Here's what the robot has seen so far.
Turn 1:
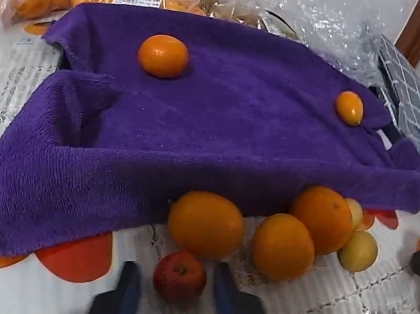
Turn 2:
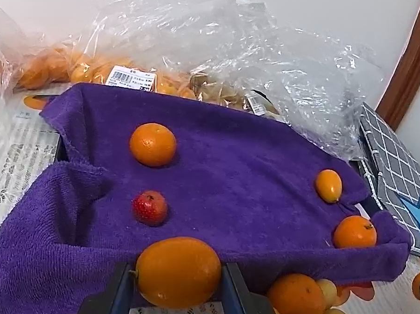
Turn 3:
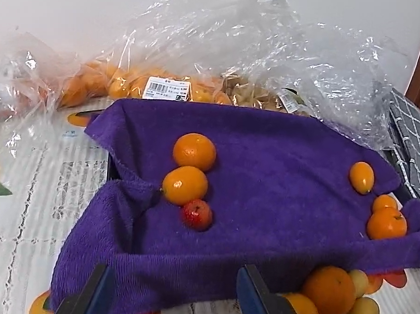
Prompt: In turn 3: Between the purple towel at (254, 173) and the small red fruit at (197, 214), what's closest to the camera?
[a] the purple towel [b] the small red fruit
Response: [b]

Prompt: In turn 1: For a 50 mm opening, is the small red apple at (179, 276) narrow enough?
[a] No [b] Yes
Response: [b]

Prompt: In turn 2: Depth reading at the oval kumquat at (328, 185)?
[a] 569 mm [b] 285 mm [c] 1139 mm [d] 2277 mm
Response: [b]

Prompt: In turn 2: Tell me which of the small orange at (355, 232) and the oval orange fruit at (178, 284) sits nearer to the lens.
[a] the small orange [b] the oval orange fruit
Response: [b]

